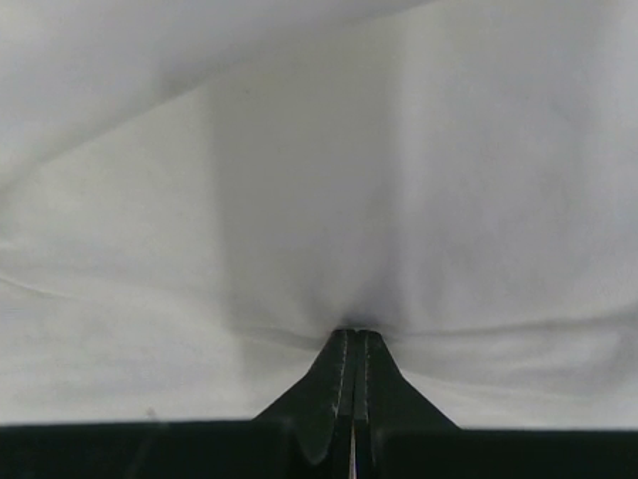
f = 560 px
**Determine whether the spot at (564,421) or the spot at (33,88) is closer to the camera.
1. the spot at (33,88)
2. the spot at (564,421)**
1

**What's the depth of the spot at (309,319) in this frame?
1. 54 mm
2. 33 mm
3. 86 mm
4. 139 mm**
4

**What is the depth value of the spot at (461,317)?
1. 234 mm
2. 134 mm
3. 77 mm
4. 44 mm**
2

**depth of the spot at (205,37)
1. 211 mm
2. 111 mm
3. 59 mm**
2

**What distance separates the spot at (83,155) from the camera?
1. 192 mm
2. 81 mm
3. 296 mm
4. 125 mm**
4

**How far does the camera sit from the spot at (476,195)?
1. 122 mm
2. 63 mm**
1

